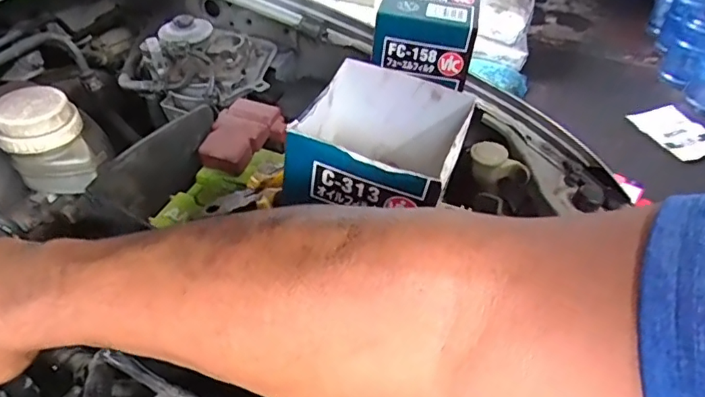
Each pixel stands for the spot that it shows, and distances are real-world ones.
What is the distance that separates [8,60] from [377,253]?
56.1cm

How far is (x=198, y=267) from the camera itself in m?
0.244

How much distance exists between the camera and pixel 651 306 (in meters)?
0.180

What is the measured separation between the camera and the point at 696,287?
6.98 inches

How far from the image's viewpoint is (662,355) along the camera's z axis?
6.78 inches

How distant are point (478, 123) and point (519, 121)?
0.174 feet

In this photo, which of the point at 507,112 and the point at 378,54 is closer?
the point at 378,54

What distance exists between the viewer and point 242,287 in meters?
0.229

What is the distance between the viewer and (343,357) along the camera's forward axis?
219mm

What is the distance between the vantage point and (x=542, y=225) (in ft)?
0.735

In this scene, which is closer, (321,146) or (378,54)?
(321,146)

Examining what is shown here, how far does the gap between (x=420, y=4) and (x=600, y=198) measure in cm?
29.1

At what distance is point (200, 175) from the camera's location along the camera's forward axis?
1.835ft

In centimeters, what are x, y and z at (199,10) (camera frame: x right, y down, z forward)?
(-22.0, -27.0, 76.3)

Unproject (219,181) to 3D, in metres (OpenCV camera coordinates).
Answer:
(-0.139, -0.018, 0.552)

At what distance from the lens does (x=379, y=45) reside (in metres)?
0.534

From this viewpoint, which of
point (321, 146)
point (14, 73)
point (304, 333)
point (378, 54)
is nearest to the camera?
point (304, 333)

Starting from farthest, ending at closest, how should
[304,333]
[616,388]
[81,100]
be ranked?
[81,100] > [304,333] > [616,388]

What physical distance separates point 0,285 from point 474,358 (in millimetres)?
239

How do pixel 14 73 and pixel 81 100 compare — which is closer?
pixel 14 73

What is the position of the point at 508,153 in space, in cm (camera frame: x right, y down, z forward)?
(18.9, -5.5, 64.0)

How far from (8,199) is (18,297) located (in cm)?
40.3

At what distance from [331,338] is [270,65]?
1.811 feet
